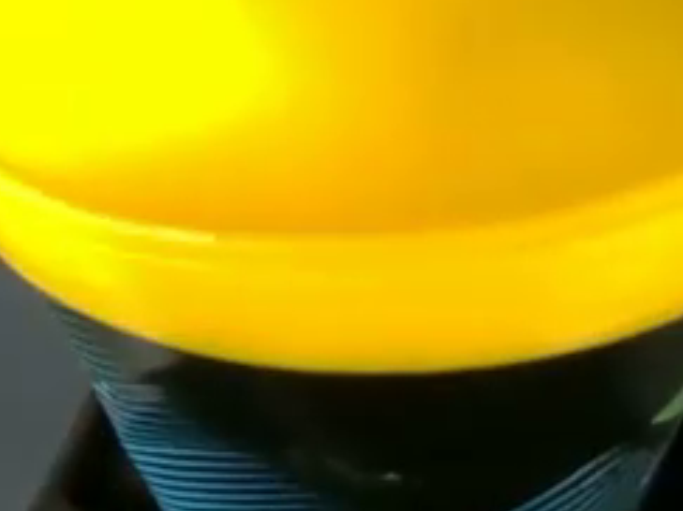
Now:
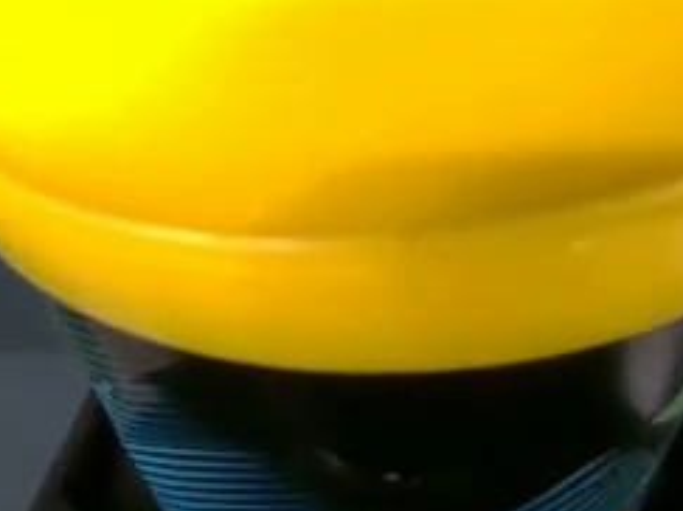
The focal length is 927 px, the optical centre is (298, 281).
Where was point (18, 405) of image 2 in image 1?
out of view
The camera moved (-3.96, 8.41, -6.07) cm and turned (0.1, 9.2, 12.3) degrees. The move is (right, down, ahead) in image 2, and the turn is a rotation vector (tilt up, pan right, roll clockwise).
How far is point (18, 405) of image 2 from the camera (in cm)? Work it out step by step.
In image 1: out of view, so can't triangulate
Depth by eye ~ 29.2 cm
